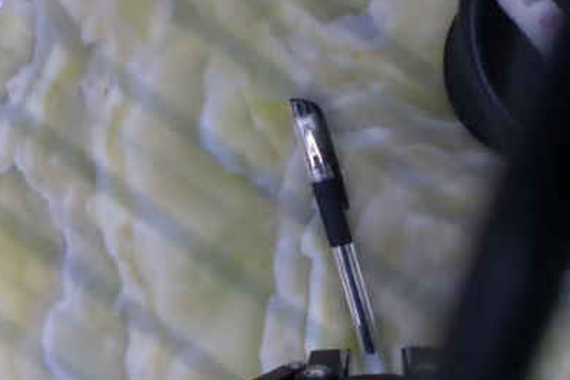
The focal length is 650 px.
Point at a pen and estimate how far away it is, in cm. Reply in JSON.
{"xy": [310, 124], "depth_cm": 27.9}
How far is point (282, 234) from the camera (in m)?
0.284
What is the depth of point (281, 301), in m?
0.286
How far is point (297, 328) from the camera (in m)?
0.286
